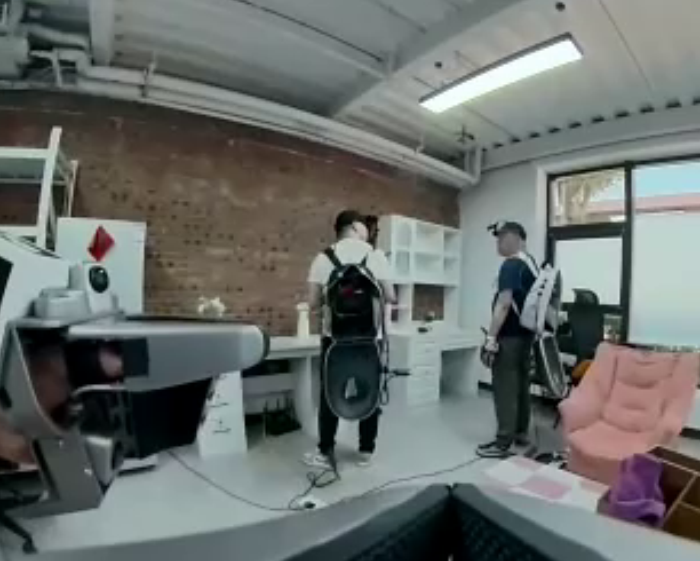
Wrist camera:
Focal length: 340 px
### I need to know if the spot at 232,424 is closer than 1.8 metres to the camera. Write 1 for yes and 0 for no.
0

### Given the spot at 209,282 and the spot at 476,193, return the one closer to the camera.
The spot at 209,282.

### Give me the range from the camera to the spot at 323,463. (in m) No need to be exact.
~2.1 metres.

